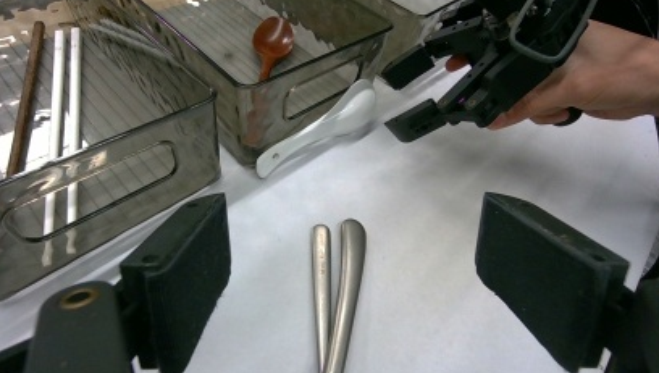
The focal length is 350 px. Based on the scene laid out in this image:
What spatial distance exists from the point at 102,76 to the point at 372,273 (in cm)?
28.3

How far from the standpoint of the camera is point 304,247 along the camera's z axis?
238mm

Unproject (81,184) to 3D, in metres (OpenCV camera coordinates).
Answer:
(-0.169, -0.001, 0.235)

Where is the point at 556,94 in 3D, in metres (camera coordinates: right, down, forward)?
(0.152, -0.062, 0.235)

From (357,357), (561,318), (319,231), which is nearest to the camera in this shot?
(561,318)

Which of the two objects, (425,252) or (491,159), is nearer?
(425,252)

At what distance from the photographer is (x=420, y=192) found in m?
0.28

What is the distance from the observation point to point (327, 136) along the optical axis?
0.29 m

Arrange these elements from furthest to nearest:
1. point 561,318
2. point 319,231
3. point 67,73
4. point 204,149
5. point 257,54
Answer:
point 257,54
point 67,73
point 319,231
point 204,149
point 561,318

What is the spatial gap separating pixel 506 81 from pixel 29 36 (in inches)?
15.98

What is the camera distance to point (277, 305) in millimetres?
211

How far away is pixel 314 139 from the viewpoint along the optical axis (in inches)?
11.31

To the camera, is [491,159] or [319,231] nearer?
[319,231]

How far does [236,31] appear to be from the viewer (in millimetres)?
379

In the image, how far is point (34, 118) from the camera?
26.3 centimetres

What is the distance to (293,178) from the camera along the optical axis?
0.27 metres

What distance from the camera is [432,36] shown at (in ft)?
0.93

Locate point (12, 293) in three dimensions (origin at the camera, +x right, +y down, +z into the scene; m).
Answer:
(-0.172, 0.058, 0.186)

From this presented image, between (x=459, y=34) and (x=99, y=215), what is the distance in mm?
270

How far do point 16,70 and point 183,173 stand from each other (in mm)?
204

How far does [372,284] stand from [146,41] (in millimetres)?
249

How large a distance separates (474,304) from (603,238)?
0.14m
